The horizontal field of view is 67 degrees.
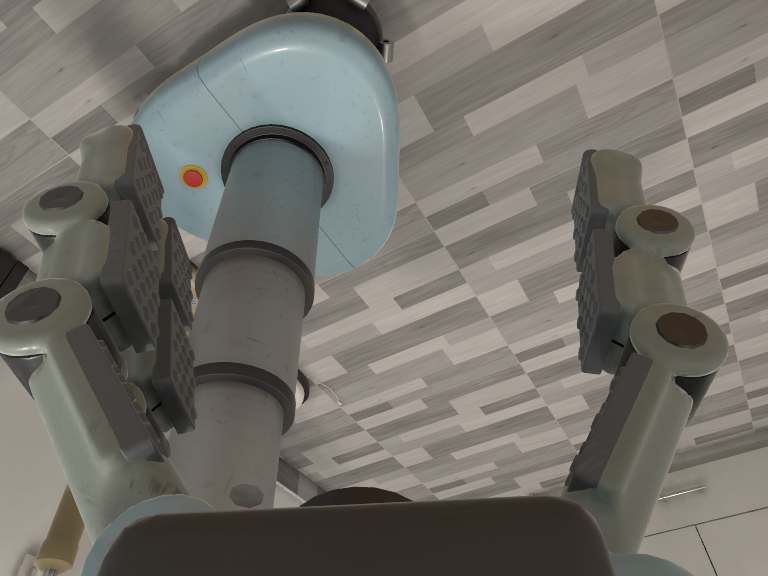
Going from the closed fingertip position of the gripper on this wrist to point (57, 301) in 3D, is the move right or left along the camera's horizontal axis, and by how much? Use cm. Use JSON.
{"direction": "left", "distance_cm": 4.6}

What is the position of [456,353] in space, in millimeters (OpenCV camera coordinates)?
(222, 200, 1768)

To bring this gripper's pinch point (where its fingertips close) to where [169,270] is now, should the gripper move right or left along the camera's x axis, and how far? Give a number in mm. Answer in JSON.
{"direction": "left", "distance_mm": 47}

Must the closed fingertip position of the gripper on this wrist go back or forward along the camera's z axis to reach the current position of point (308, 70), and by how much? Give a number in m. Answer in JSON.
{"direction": "forward", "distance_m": 0.756}

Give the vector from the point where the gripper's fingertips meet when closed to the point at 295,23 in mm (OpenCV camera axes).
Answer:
(-131, -377, 728)

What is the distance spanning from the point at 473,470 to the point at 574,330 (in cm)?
81.9

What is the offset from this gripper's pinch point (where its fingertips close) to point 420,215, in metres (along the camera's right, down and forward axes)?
(0.092, -0.155, 1.268)

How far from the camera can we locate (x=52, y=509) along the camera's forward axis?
1.31 m

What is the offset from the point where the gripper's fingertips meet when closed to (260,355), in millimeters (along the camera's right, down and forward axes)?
(-135, 97, 500)

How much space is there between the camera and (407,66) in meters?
1.16

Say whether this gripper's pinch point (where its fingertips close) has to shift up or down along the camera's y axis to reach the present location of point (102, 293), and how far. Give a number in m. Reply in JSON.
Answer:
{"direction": "down", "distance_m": 0.023}

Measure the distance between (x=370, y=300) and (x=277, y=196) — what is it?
0.79m

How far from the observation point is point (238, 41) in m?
0.89

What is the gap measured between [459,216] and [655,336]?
134.4cm

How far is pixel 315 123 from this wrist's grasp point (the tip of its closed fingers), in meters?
0.86

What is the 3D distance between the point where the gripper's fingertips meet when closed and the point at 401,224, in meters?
1.29

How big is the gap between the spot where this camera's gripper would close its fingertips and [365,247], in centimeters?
100.2

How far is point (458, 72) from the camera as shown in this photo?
3.850 ft

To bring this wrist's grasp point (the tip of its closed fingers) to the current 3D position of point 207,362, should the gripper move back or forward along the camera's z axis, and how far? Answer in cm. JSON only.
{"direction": "forward", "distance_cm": 48.2}

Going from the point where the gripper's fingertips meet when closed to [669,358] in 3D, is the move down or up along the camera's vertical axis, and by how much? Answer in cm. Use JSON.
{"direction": "down", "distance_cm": 3.3}
